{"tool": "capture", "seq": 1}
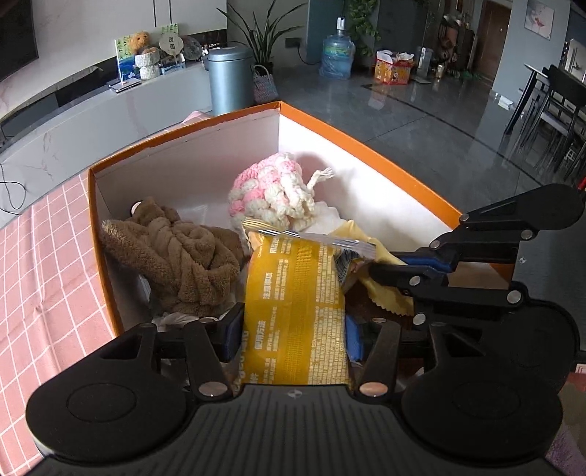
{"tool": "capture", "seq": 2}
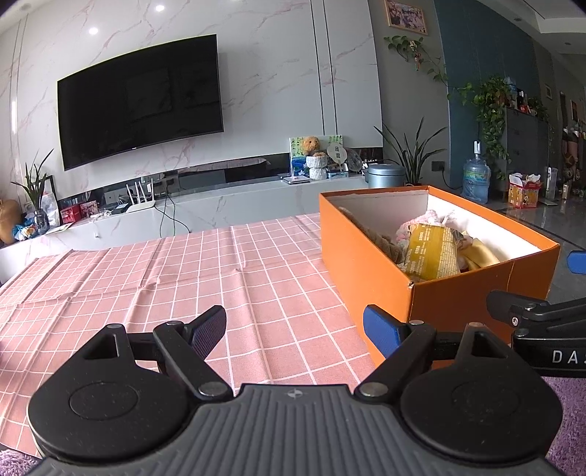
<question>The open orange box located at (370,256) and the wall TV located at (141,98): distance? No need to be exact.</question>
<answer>178 cm</answer>
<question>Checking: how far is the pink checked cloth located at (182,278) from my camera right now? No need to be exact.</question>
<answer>44 cm</answer>
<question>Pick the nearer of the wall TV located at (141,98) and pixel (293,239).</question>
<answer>Pixel (293,239)</answer>
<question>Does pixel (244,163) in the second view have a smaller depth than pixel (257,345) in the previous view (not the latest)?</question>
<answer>No</answer>
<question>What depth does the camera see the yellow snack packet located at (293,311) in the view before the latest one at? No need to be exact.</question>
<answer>12 cm</answer>
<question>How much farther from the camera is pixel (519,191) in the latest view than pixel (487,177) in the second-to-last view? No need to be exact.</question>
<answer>68 cm</answer>
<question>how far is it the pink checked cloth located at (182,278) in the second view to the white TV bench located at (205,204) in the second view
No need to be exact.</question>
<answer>120 cm</answer>
